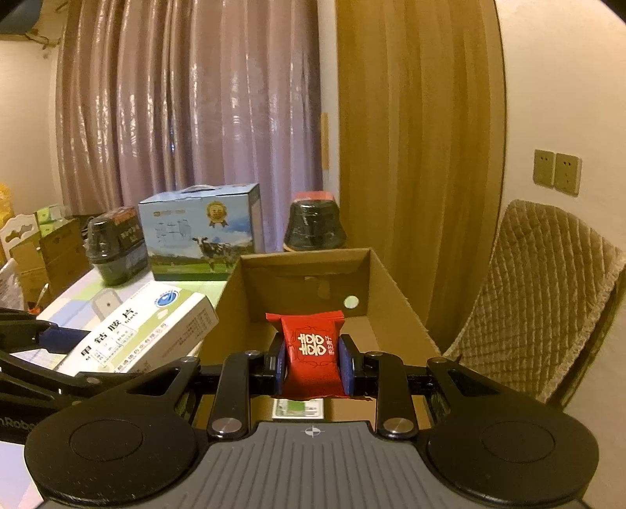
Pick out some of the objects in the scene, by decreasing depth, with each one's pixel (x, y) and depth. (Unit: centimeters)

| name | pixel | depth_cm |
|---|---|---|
| pink curtain | [153, 96] | 124.5 |
| blue milk carton box | [200, 232] | 60.4 |
| black plastic food container | [116, 246] | 59.8 |
| wall socket | [544, 162] | 52.0 |
| open cardboard box | [355, 282] | 48.1 |
| quilted chair | [551, 278] | 47.9 |
| green white small box | [283, 408] | 30.0 |
| green white small box | [161, 323] | 16.0 |

